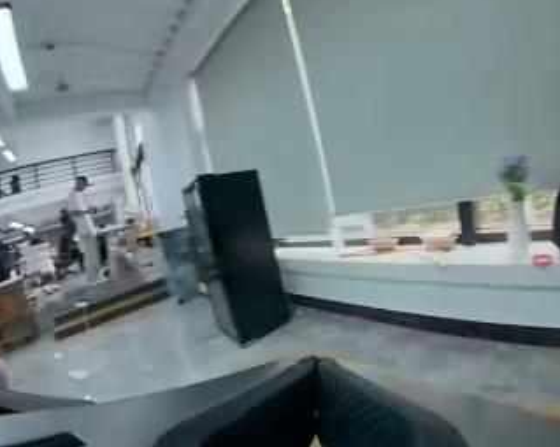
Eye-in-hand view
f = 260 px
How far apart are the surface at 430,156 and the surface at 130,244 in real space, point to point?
474cm
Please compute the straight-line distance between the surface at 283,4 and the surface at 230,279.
192cm
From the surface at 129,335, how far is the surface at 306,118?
230cm
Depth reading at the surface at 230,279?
151cm
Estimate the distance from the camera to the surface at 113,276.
393cm
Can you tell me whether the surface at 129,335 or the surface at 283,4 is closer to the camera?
The surface at 283,4
